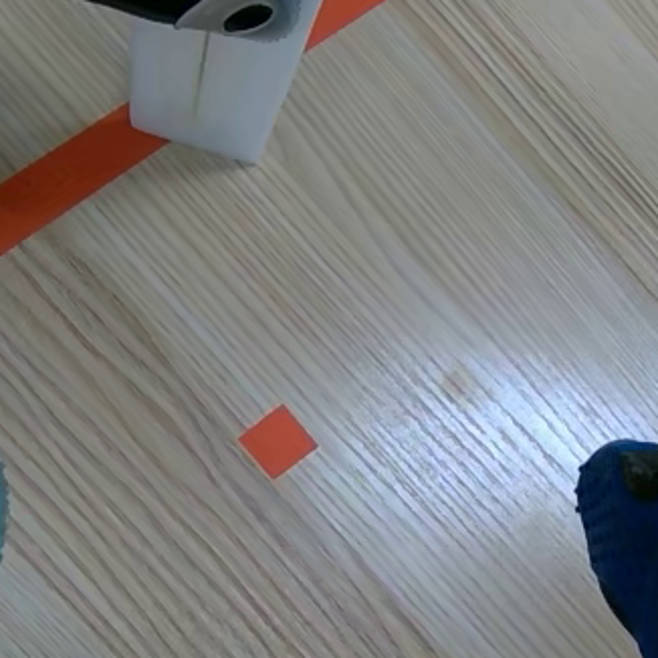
how wide the small orange-red square at <277, 441> is? I need it in centimetres. Round it. Say it as you would aloud. Answer: two centimetres
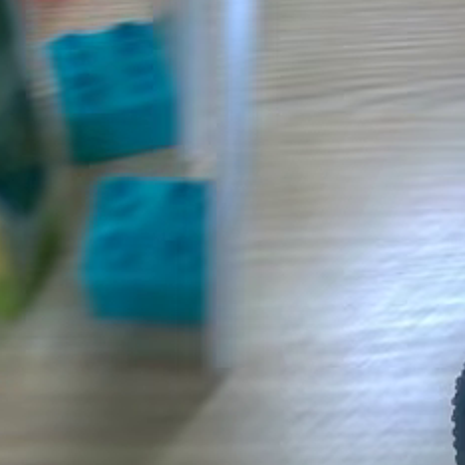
how wide the teal block at <148, 249> is? I need it in centimetres. Round it. Say it as you would aloud. Answer: three centimetres
